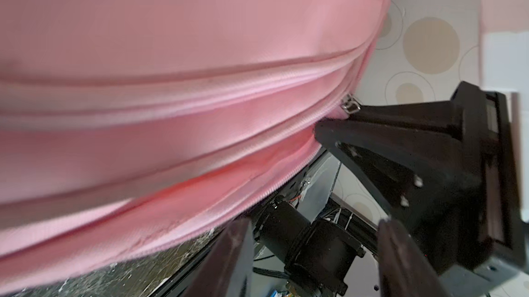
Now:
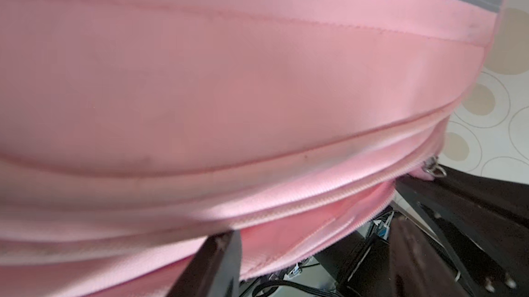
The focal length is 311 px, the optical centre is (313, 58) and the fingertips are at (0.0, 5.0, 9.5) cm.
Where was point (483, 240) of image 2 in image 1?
[393, 149]
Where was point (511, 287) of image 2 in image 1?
[419, 185]
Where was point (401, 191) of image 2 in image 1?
[320, 135]
